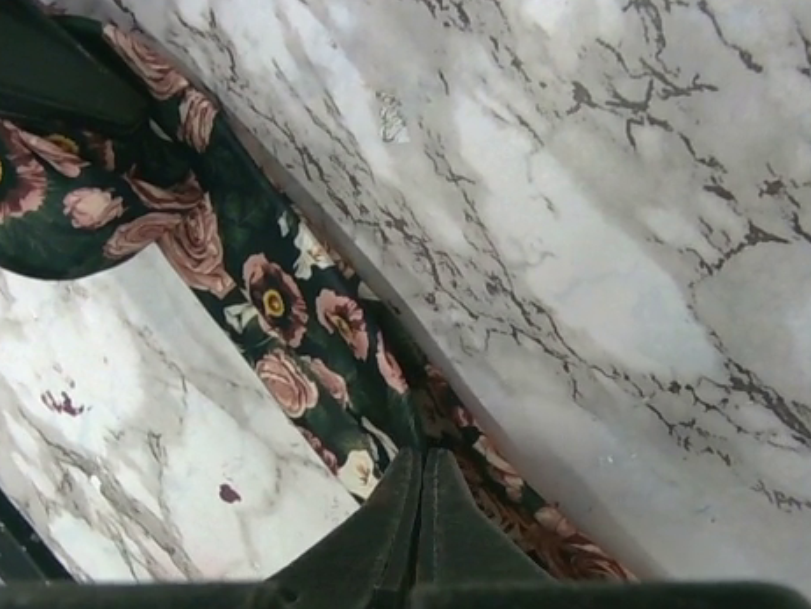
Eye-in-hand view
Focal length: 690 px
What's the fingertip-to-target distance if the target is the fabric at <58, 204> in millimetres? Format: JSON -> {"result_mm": 100}
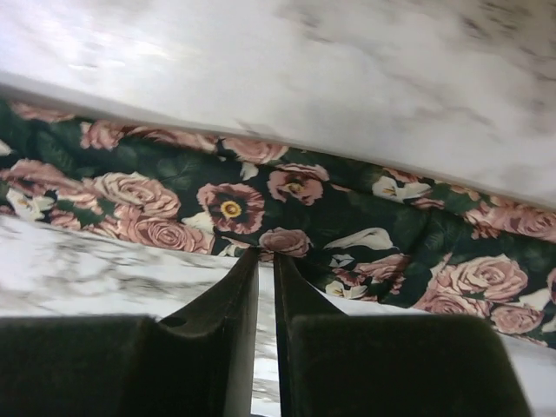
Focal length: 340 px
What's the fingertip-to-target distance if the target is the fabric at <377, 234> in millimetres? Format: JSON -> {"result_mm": 48}
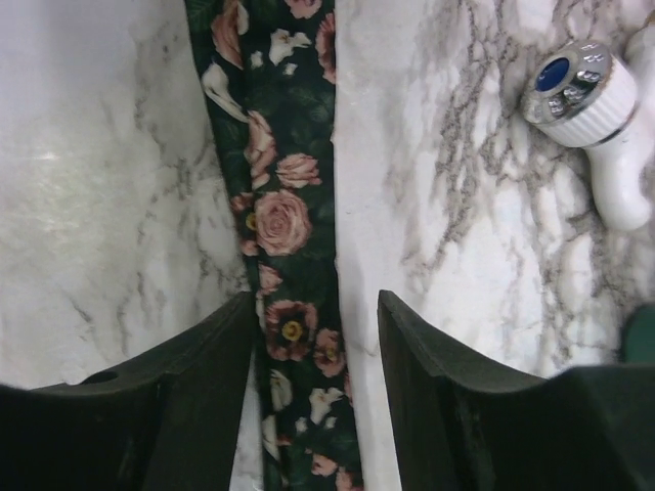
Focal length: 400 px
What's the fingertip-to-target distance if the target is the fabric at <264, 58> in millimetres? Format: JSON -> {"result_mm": 86}
